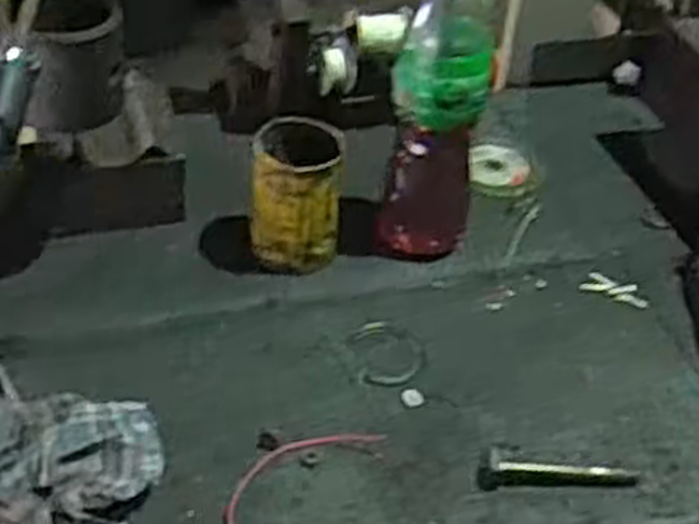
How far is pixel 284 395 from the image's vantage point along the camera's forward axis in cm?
81.9

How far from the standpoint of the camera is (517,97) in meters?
1.180

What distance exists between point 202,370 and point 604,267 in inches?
15.14

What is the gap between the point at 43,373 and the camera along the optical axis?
2.666ft

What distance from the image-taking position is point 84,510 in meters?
0.714

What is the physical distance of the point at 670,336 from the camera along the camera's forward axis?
90.2 cm

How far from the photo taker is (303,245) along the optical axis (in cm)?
89.9

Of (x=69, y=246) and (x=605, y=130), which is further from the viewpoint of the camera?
(x=605, y=130)

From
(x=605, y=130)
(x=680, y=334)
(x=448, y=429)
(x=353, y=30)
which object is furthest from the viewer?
(x=605, y=130)

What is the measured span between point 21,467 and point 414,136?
1.327ft

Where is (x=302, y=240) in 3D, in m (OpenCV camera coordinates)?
(-0.040, -0.018, 0.892)

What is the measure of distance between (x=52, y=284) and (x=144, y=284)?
75 mm

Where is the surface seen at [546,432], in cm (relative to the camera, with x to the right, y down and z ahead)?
(15.2, 13.1, 80.9)

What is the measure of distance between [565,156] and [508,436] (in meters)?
0.414

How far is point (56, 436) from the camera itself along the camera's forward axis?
722 mm

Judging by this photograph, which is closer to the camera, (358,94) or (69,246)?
(69,246)

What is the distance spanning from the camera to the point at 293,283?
0.914m

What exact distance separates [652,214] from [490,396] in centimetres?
31.1

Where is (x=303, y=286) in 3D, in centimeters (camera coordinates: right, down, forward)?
(-4.0, 2.1, 91.4)

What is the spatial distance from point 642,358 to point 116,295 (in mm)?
444

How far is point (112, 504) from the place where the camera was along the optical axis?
2.366ft

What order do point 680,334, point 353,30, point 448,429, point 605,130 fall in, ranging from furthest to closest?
1. point 605,130
2. point 353,30
3. point 680,334
4. point 448,429
